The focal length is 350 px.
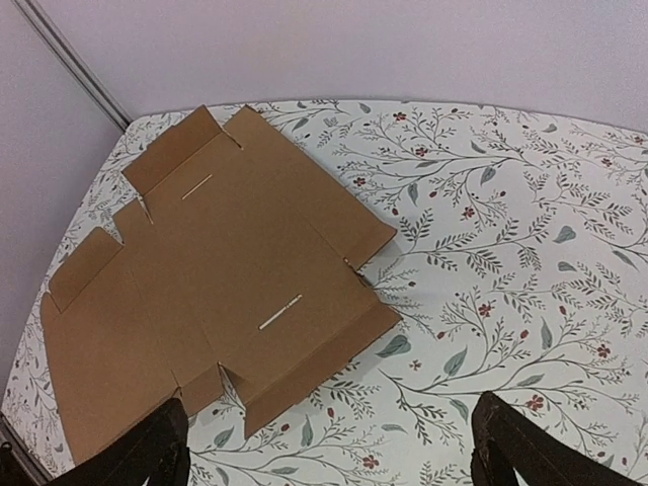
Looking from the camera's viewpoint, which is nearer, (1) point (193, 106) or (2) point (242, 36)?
(2) point (242, 36)

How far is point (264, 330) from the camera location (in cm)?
36.2

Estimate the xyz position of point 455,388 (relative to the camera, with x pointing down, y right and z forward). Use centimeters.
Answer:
(13.6, 12.0, 28.5)

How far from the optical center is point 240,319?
375mm

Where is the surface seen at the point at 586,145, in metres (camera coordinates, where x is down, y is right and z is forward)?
(-0.129, 0.352, 0.361)

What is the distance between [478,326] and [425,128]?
10.69 inches

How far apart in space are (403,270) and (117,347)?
15.22 inches

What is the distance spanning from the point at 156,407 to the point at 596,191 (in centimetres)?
59.3

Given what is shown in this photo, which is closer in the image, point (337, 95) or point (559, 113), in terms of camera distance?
point (559, 113)

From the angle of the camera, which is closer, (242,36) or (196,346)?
(196,346)

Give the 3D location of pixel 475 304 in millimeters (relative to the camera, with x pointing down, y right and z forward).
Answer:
(62, 148, 317)

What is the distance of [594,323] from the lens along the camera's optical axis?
268 mm

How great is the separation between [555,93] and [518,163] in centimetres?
12.7

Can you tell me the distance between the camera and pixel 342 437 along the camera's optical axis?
0.289m

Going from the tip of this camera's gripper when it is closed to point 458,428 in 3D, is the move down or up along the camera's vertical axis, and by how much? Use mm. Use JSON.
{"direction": "down", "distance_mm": 117}

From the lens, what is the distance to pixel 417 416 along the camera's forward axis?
11.09 inches

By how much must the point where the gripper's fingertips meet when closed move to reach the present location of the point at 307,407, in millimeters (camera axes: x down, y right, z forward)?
(110, -19, 219)

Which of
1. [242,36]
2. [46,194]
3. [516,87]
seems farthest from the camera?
[46,194]

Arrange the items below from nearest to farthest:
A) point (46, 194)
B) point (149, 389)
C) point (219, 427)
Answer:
point (219, 427) < point (149, 389) < point (46, 194)

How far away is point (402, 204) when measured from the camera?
1.287 feet

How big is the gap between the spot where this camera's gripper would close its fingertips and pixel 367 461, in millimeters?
237

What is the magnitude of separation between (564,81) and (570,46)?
57 mm

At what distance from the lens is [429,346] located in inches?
12.22

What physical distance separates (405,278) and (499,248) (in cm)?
10.8

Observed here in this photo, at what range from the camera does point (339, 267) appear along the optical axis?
14.71 inches

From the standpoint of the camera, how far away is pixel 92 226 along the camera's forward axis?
54.1cm

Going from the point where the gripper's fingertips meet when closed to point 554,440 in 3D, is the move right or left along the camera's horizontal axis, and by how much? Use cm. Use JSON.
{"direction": "right", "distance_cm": 5.2}
